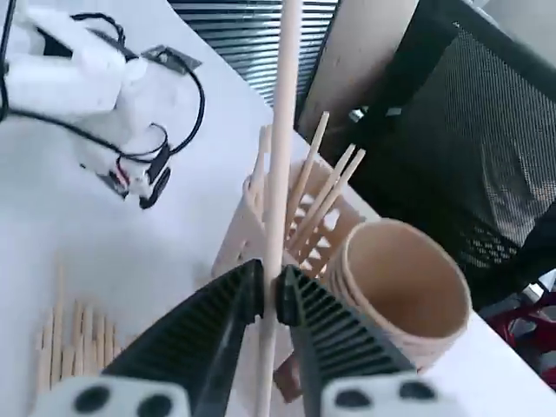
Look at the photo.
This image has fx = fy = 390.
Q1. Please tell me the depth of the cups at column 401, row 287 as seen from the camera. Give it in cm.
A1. 24.4

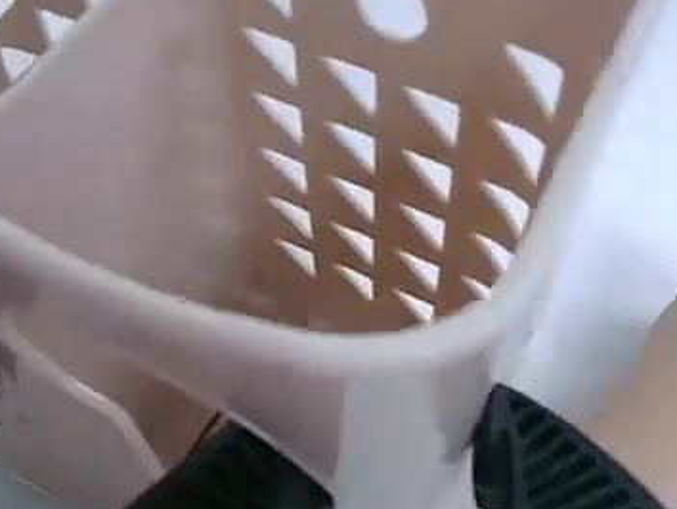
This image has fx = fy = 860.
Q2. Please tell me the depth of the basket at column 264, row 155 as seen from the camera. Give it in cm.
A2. 20.9

